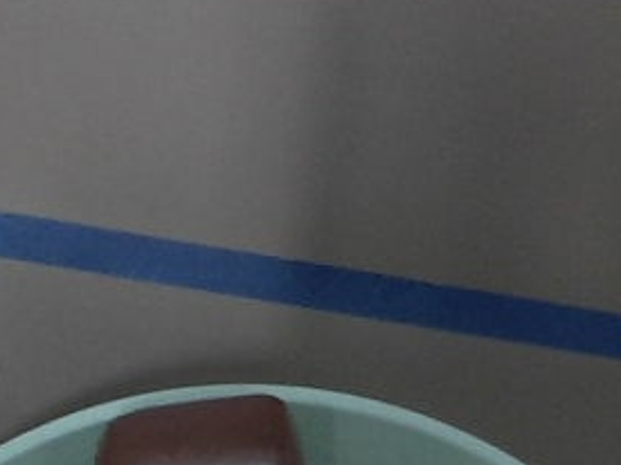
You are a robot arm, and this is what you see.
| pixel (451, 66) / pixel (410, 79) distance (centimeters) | 1.0 |
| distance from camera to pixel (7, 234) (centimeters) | 21.6 |
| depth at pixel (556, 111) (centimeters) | 24.1 |
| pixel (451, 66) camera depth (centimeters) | 23.8 |
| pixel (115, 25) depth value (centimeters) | 22.6 |
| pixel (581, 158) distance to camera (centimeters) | 24.1 |
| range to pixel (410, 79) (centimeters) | 23.6 |
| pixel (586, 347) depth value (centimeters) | 23.5 |
